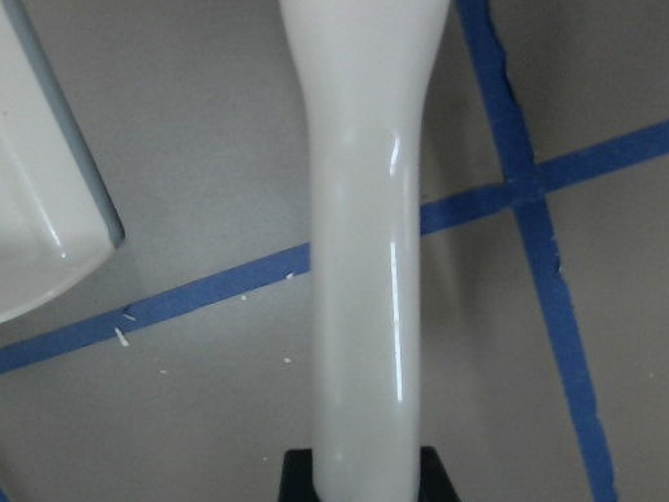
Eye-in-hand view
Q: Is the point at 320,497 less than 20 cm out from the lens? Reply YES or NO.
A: YES
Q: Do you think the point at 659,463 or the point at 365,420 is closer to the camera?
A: the point at 365,420
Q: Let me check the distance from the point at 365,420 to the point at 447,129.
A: approximately 9.7 cm
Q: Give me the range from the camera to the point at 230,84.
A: approximately 18.1 cm
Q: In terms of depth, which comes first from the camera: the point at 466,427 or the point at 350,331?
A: the point at 350,331
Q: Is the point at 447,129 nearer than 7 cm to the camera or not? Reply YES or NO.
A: NO
